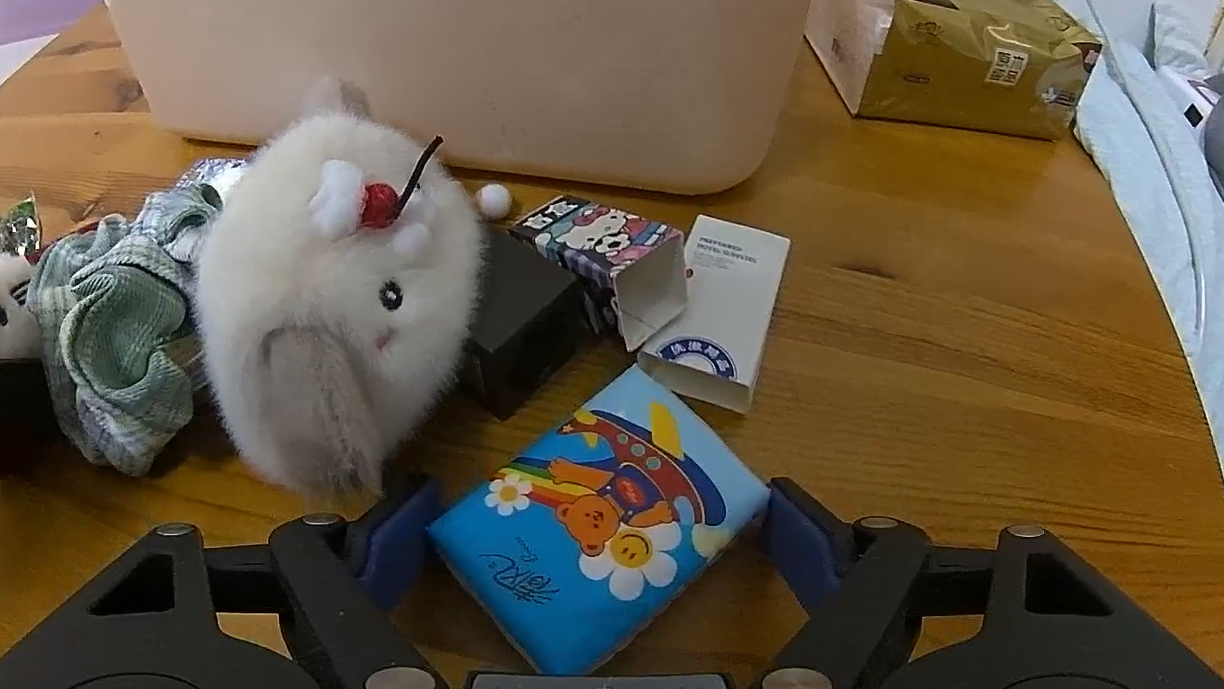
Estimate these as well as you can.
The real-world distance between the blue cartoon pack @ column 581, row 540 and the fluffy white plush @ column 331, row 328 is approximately 6.6 cm.
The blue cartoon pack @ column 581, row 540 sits 11.8 cm from the camera.
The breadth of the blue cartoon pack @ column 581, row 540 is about 3.9 cm.
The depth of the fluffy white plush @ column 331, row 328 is 13.1 cm.
